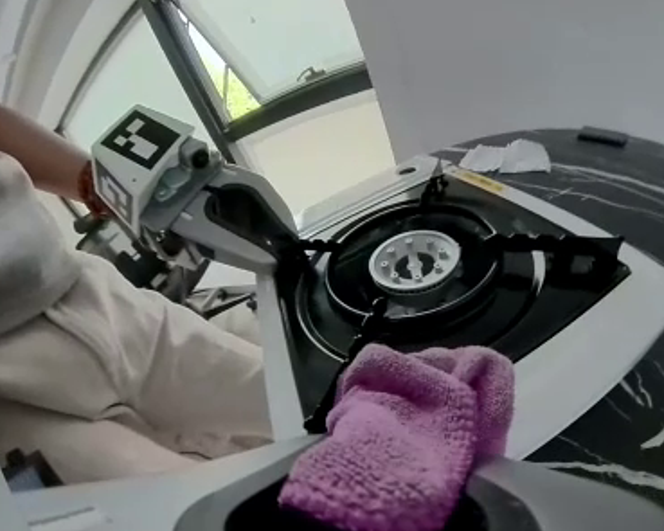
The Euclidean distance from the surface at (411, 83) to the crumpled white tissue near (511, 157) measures 46.4 centimetres.
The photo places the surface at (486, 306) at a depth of 14.1 centimetres.
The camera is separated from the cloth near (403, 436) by 6.4 centimetres.
